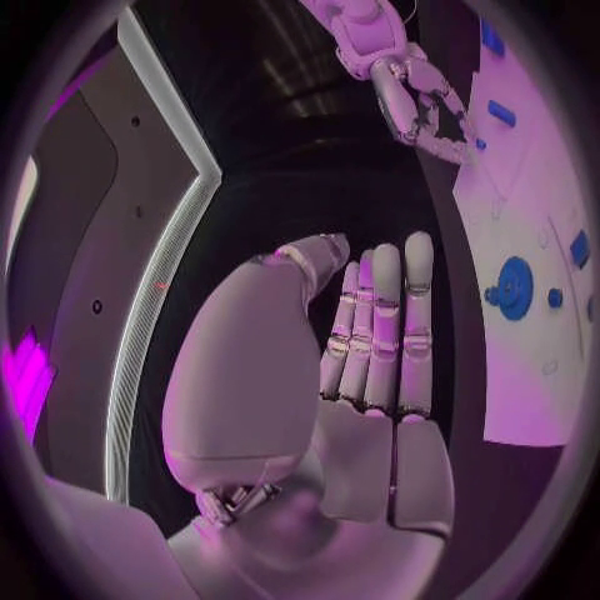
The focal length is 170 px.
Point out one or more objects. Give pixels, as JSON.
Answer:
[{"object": "white task board", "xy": [524, 363]}]

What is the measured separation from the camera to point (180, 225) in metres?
1.376

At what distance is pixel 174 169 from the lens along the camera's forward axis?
3.994 ft

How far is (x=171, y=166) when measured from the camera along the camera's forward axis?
46.57 inches
